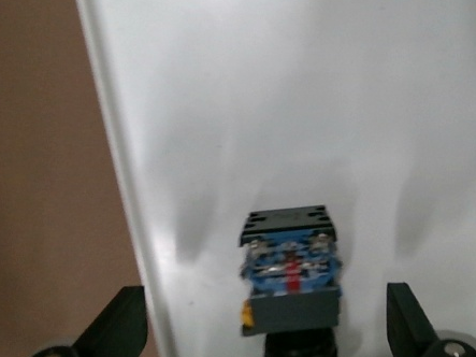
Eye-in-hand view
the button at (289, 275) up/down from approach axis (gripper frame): 1 cm up
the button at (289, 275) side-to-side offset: 1 cm right
